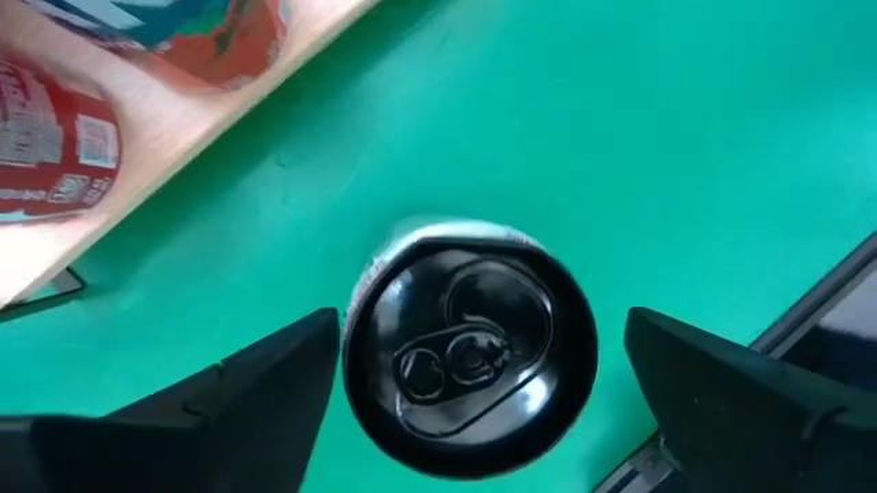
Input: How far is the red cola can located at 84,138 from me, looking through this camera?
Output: 15.4 cm
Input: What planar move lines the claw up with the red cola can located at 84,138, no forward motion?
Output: left by 13.6 cm and up by 4.0 cm
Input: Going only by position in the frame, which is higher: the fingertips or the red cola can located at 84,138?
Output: the red cola can located at 84,138
